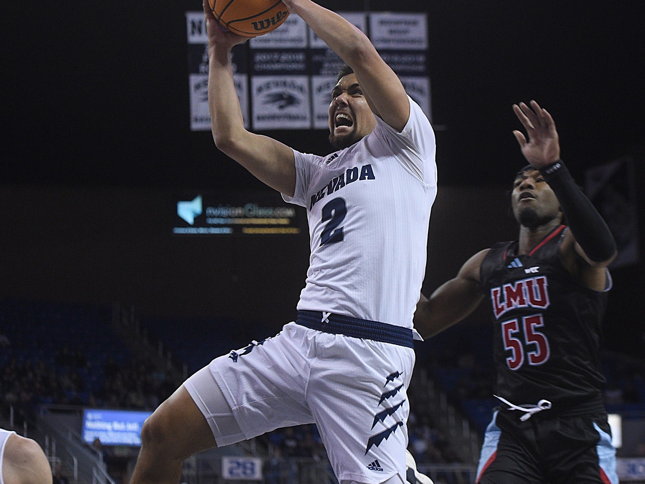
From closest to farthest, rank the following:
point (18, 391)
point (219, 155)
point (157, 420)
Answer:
1. point (157, 420)
2. point (18, 391)
3. point (219, 155)

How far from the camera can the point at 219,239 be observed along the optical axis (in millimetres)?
23187

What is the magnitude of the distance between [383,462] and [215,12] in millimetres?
1872

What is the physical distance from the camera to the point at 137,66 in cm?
1903

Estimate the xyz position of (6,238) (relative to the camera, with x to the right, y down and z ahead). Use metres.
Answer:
(-7.56, -0.08, 21.96)

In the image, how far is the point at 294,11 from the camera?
3466mm

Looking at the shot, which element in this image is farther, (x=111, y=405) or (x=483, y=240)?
(x=483, y=240)

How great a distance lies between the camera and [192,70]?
13.2 meters

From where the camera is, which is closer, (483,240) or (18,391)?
(18,391)

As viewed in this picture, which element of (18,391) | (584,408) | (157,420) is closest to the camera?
(157,420)

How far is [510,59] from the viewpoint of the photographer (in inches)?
772

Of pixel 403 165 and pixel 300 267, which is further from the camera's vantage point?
pixel 300 267

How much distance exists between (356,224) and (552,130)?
108cm

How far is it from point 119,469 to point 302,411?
13.6 metres

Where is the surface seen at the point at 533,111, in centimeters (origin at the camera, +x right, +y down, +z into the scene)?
(90, -55, 398)

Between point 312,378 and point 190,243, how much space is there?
2014cm

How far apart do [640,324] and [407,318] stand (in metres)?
19.5

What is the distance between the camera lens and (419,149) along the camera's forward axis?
3546mm

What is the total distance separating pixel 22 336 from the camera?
1987cm

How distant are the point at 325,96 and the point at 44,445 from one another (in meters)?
7.63

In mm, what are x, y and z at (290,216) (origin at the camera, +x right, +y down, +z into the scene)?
(-770, -608, 22041)

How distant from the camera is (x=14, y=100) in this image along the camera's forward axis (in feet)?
63.5

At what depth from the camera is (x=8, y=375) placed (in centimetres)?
1705
